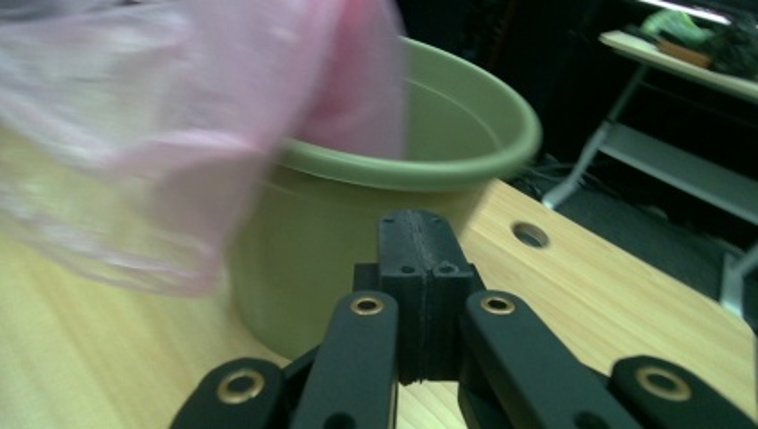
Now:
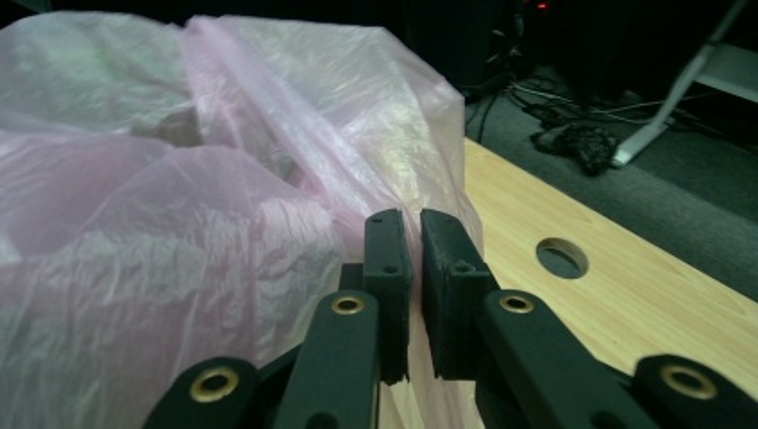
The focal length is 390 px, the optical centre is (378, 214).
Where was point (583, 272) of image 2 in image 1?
[546, 245]
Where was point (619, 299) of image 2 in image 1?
[573, 263]
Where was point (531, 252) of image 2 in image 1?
[508, 229]
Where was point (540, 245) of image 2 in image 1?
[514, 227]
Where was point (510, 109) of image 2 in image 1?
hidden
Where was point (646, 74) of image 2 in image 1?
[562, 141]
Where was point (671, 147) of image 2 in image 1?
[583, 202]
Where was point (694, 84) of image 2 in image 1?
[598, 152]
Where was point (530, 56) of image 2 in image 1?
hidden
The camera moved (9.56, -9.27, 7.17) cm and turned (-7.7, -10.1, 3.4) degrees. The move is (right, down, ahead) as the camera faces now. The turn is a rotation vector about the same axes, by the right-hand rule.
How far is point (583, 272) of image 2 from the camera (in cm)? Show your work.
Same point in image 1: (546, 245)
Lens distortion: small
Without the rotation = (546, 245) rotated by (7.7, 10.1, -3.4) degrees = (635, 180)
Shift in y = 180 - 272 = -92 px
Pixels from centre = 180 - 214 = -34 px
Depth = (focal length * move down - pixels from centre * move ahead) / shift = (390 * (-9.27) - (-34) * 7.17) / (-92) = (-3615.3 - (-243.78)) / (-92) = -3371.52 / (-92) = 36.6 cm
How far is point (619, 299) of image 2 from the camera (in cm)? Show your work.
Same point in image 1: (573, 263)
Lens distortion: small
Without the rotation = (573, 263) rotated by (7.7, 10.1, -3.4) degrees = (668, 198)
Shift in y = 198 - 299 = -101 px
Pixels from centre = 198 - 214 = -16 px
Depth = (focal length * move down - pixels from centre * move ahead) / shift = (390 * (-9.27) - (-16) * 7.17) / (-101) = (-3615.3 - (-114.72)) / (-101) = -3500.58 / (-101) = 34.7 cm
